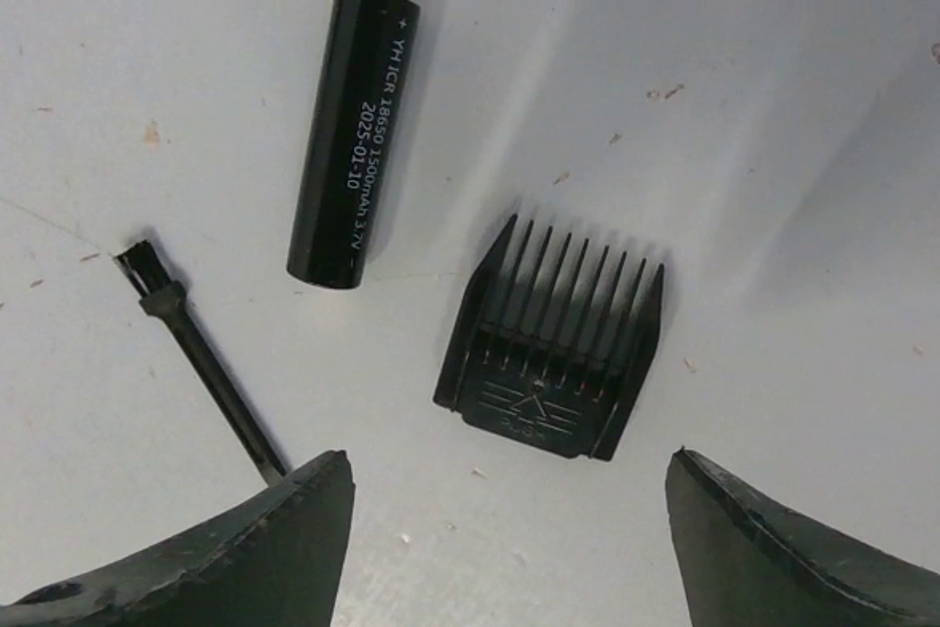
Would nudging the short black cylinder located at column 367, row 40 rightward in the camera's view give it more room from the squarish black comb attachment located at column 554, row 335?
no
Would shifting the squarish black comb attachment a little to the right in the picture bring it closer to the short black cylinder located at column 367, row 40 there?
no
